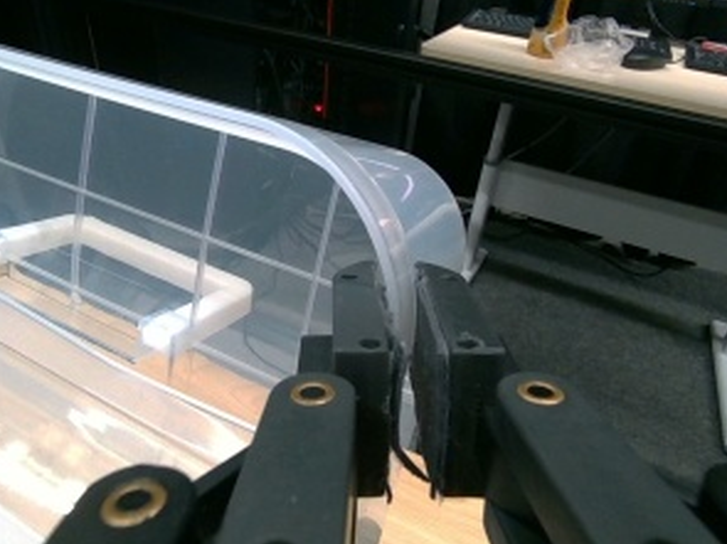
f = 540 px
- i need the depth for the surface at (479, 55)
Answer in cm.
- 95.3 centimeters
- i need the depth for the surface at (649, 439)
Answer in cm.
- 123.3 centimeters
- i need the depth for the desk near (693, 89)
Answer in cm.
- 89.6 centimeters
